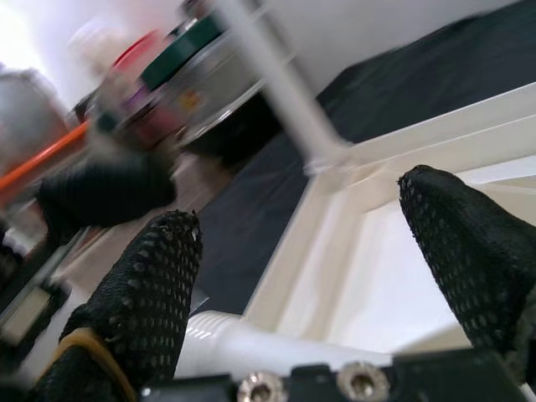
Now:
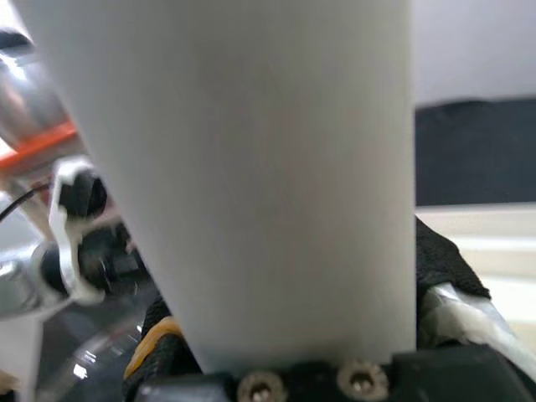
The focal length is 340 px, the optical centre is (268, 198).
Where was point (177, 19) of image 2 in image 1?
out of view
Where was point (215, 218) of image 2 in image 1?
out of view
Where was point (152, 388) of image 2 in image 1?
on the gripper
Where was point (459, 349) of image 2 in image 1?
on the gripper
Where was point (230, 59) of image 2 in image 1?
out of view
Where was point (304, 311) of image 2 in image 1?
out of view
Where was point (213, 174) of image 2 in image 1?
out of view
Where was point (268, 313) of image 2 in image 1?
out of view
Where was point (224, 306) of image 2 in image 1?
out of view
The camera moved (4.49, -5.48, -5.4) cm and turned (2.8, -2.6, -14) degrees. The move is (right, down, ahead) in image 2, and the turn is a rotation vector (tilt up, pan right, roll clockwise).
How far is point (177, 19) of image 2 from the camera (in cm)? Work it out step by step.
In image 1: out of view, so can't triangulate
Estimated depth ≈ 4.0 cm
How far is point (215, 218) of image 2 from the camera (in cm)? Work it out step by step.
In image 1: out of view, so can't triangulate
Estimated depth ≈ 5.2 cm
